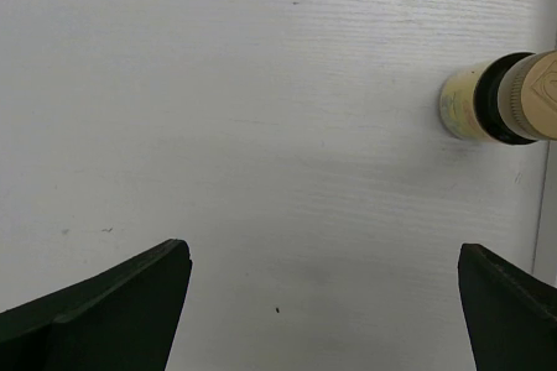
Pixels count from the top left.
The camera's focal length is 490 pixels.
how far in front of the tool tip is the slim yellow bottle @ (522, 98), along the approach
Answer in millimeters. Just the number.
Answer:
35
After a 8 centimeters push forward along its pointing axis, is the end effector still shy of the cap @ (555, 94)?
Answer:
Nope
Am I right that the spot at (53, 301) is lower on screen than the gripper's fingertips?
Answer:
Yep
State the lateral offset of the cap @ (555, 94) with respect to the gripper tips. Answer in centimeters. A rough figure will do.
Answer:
right: 7
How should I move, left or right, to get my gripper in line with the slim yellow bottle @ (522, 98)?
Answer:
right
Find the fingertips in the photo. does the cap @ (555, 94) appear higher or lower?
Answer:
Higher
